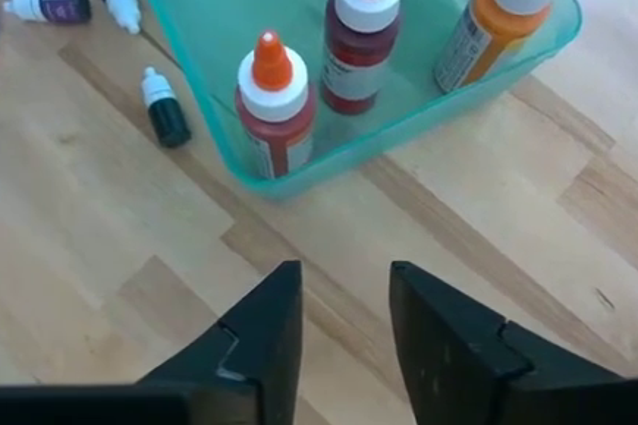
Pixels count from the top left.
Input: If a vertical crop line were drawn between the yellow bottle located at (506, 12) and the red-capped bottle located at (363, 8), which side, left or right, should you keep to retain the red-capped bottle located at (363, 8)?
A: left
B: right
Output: A
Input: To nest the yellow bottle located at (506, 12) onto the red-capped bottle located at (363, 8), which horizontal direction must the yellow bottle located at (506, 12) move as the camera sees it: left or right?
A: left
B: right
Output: A
